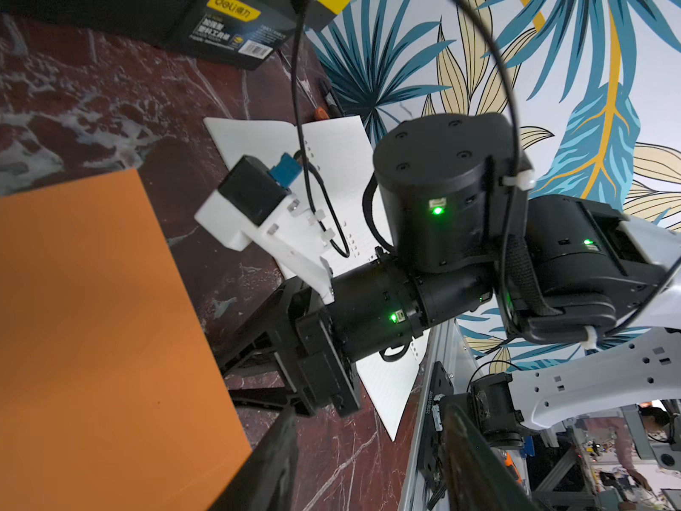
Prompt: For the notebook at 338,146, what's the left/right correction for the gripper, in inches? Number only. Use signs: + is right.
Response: -2.0

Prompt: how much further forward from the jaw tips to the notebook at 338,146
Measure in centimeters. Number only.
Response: 42.6

